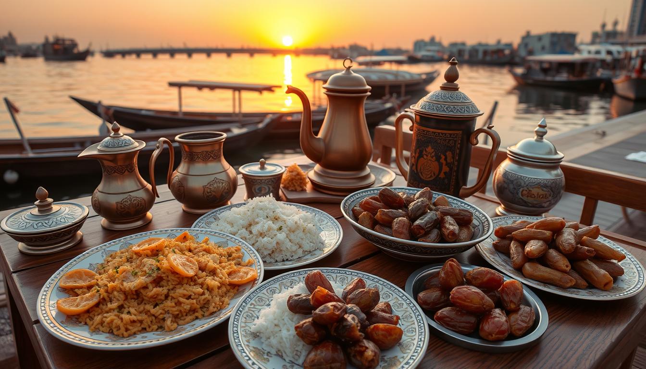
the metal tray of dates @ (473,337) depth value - 487 millimetres.
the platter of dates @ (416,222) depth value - 613 millimetres.
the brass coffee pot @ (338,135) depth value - 915 millimetres.
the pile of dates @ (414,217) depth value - 635 millimetres.
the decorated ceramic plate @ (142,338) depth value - 469 millimetres.
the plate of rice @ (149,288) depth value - 514 millimetres.
